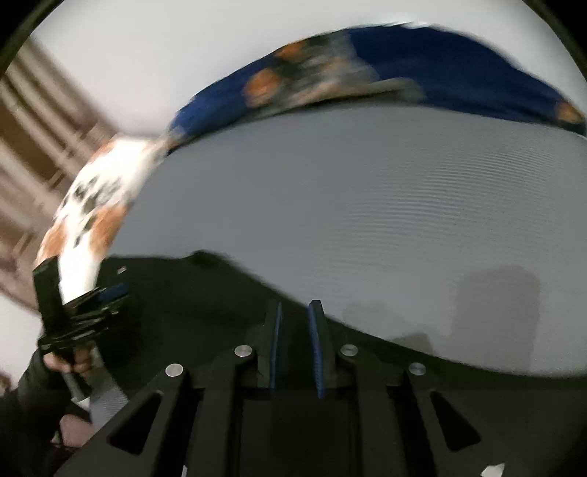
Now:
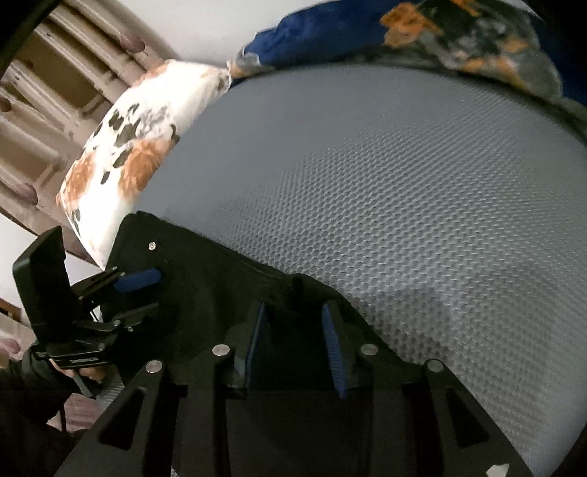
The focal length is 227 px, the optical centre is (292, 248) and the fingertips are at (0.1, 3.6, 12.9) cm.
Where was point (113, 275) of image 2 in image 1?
[97, 290]
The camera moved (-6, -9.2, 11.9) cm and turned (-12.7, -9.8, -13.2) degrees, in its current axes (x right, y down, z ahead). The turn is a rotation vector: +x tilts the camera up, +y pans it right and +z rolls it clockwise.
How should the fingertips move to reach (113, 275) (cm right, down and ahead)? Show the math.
Same point in image 1: (97, 290)
Lens distortion: too large to triangulate
Depth ≈ 19.7 cm
Right of the camera ≈ -20.3 cm
Down from the camera ≈ 3.0 cm
From the fingertips = (right, down, depth) − fingertips = (-20.3, 3.0, 19.7) − (0.1, 3.6, 12.9) = (-20.4, -0.6, 6.8) cm
Would closing now pinch that exact spot? no
